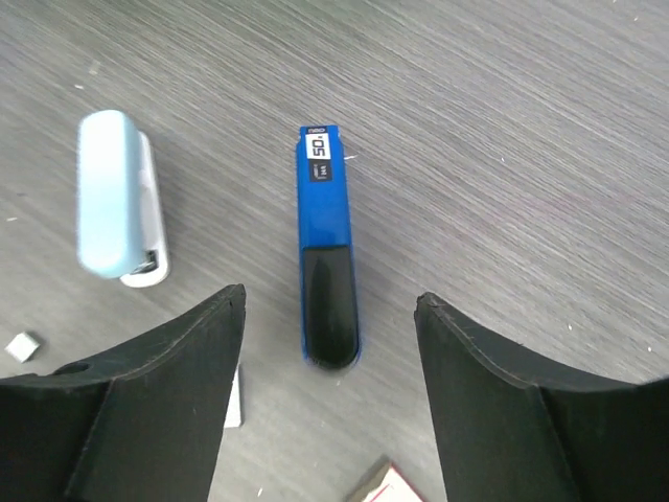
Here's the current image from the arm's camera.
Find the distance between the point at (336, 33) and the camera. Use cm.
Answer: 29.5
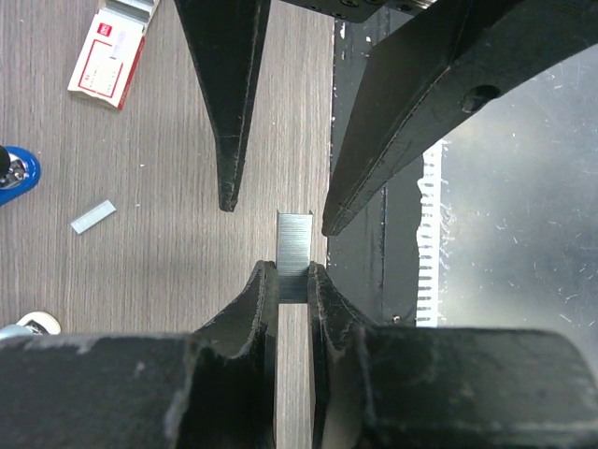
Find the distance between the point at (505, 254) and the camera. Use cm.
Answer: 41.9
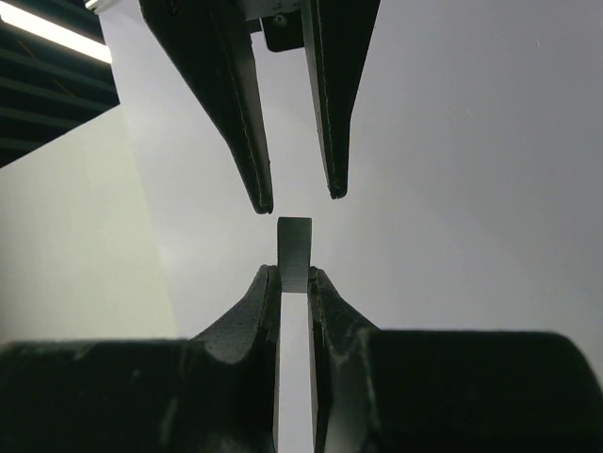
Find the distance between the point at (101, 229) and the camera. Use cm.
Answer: 103.9
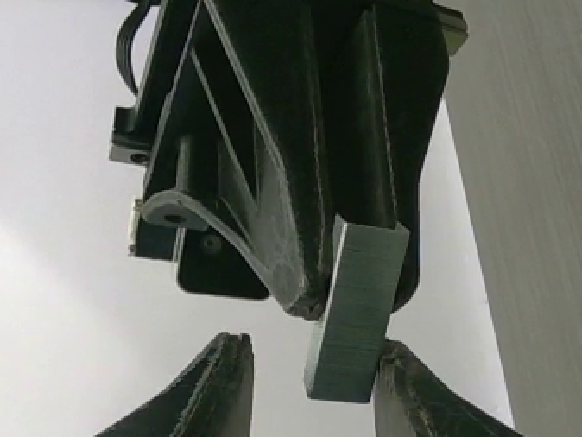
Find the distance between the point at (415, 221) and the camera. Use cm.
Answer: 13.8
